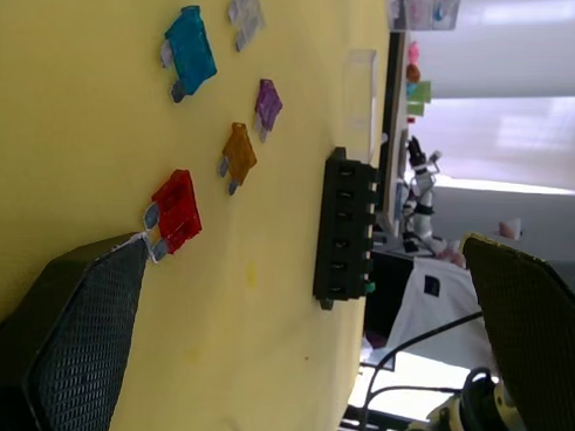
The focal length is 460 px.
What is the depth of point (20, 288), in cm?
7.3
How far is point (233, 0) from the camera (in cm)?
14.3
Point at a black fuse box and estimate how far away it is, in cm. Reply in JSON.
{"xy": [348, 231], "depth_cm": 30.1}
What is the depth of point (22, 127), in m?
0.074
